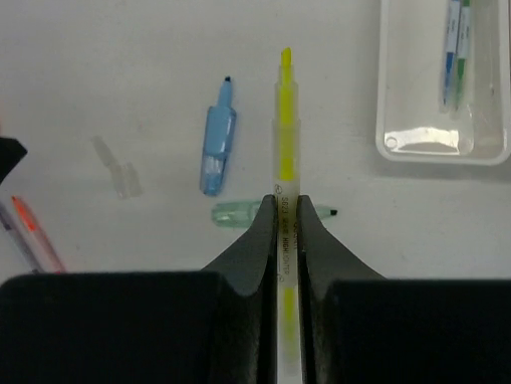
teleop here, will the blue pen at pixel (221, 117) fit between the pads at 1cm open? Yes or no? No
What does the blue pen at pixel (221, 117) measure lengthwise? Approx. 11.5cm
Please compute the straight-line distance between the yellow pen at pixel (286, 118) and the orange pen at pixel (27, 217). Approx. 38.0cm
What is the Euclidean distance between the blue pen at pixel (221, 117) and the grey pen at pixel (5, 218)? Approx. 25.0cm
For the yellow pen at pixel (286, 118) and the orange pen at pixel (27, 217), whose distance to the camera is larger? The orange pen
